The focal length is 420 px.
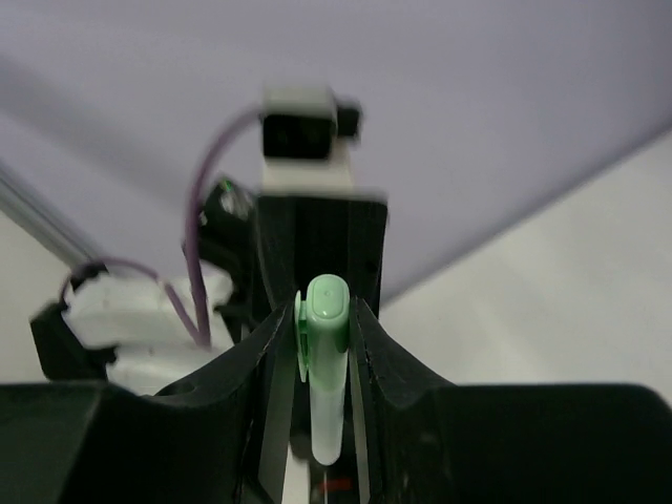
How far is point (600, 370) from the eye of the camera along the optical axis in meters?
0.416

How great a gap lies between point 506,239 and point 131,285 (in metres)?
0.535

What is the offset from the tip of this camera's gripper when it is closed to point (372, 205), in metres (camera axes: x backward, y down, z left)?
(-0.084, -0.047, -0.024)

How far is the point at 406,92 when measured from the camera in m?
0.600

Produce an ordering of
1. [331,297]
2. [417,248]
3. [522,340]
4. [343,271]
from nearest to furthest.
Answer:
[331,297] < [343,271] < [522,340] < [417,248]

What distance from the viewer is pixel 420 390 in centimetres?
7.2

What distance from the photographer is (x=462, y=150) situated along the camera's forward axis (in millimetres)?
644

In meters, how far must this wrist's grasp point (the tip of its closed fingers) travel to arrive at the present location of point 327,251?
0.079

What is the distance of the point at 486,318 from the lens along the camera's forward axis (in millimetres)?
562

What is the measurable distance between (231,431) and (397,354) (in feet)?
0.140

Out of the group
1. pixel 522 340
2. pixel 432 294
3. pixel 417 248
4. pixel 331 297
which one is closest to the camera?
pixel 331 297

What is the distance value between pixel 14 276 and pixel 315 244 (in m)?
0.696

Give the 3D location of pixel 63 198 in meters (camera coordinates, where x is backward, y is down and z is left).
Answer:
(-0.651, -0.089, 0.435)

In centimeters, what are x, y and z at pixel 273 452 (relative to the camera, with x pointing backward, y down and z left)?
(-9.8, 4.7, 1.5)

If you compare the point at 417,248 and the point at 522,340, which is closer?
the point at 522,340

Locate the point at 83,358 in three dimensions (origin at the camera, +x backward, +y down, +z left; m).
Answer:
(-0.433, 0.109, 0.268)

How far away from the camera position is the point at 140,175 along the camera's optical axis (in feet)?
2.089

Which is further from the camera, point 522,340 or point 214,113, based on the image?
point 214,113

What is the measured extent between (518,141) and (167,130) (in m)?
0.530

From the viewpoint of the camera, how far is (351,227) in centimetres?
22.9

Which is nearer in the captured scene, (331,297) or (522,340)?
(331,297)

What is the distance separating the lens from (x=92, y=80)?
571 mm

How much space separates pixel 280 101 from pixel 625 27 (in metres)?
0.596

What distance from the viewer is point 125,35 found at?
54.6 cm

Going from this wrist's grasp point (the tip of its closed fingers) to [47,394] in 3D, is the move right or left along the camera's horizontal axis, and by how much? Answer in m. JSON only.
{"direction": "left", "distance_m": 0.018}

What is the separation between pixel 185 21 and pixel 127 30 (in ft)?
0.258

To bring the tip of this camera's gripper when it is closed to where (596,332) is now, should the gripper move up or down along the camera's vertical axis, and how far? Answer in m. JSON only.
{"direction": "down", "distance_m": 0.065}
